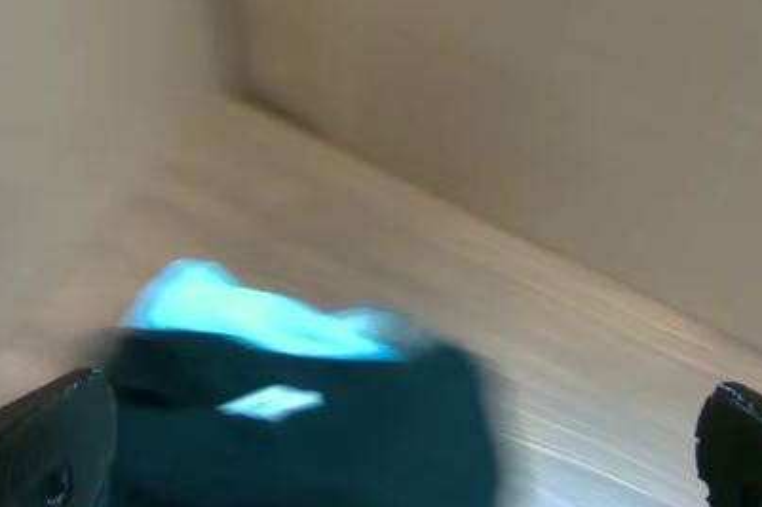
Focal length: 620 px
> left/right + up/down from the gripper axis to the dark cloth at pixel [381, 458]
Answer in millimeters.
left 21 mm / down 296 mm
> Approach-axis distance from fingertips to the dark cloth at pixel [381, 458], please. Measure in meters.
0.238 m
